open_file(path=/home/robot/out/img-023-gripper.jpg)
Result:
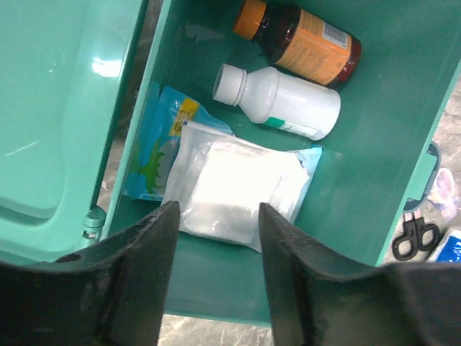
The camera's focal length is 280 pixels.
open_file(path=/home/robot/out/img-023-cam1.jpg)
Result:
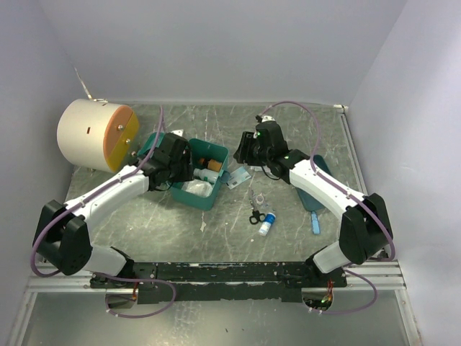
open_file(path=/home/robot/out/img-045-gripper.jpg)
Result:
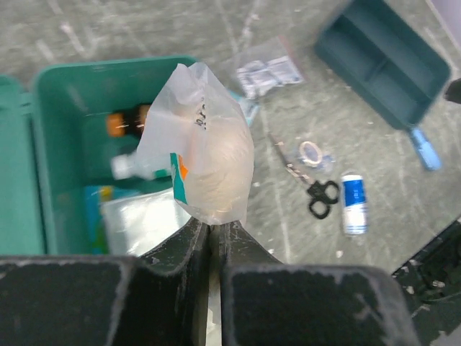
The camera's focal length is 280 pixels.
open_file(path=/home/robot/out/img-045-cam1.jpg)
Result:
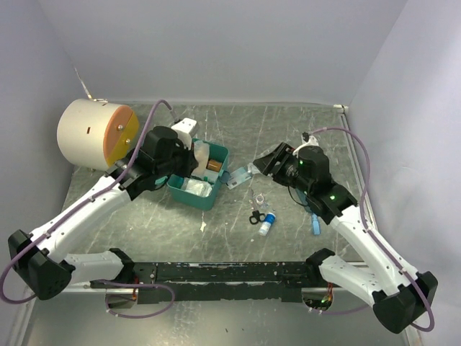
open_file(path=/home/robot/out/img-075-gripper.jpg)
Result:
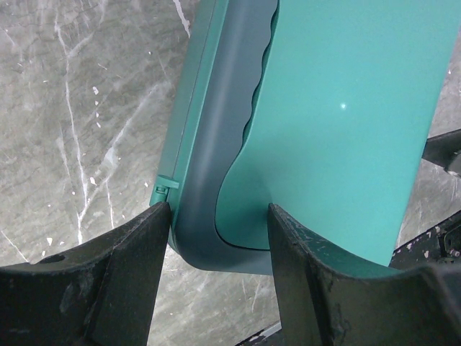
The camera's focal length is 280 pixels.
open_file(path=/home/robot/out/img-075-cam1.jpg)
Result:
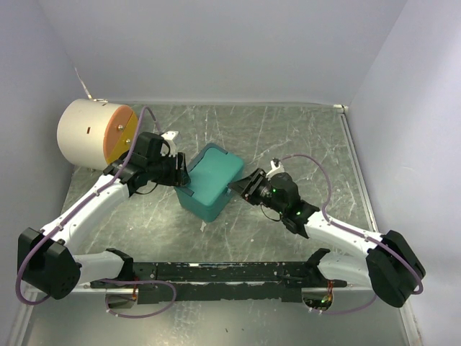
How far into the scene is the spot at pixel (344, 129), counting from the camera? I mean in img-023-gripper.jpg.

~22.9 cm

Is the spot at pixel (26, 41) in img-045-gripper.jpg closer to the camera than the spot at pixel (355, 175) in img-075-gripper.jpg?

nope

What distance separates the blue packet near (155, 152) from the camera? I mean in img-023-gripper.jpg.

~22.7 cm

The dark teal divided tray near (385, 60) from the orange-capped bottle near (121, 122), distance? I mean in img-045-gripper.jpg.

~42.7 cm

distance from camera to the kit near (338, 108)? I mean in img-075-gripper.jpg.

~15.6 cm

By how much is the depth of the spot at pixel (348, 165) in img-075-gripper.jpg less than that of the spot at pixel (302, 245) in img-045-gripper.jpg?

23.9 cm

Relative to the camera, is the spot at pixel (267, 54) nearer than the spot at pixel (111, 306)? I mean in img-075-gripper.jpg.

nope

